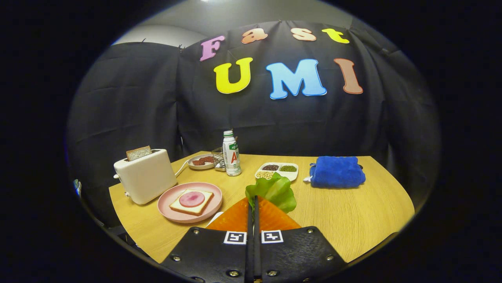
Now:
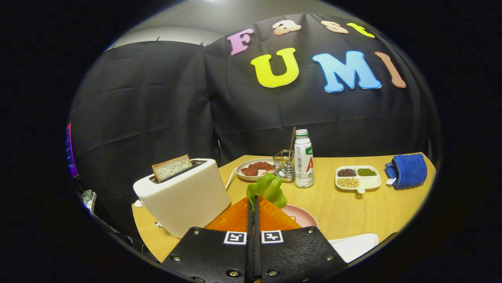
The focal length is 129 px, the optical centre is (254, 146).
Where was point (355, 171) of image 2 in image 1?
[279, 167]
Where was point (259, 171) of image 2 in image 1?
[206, 163]
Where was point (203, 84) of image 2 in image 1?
[172, 86]
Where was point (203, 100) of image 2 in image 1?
[170, 100]
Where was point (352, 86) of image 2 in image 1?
[295, 94]
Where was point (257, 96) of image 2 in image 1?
[214, 100]
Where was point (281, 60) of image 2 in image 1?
[238, 69]
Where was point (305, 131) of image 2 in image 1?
[230, 132]
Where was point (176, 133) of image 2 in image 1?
[145, 129]
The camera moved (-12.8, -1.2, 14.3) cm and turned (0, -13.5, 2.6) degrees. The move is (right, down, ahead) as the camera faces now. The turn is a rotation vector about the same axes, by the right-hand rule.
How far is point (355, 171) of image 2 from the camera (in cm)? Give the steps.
Same point in image 1: (279, 167)
Lens distortion: too large to triangulate
Estimated depth ≈ 34.9 cm
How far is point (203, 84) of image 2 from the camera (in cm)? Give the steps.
Same point in image 1: (172, 86)
Lens distortion: too large to triangulate
Estimated depth ≈ 91.0 cm
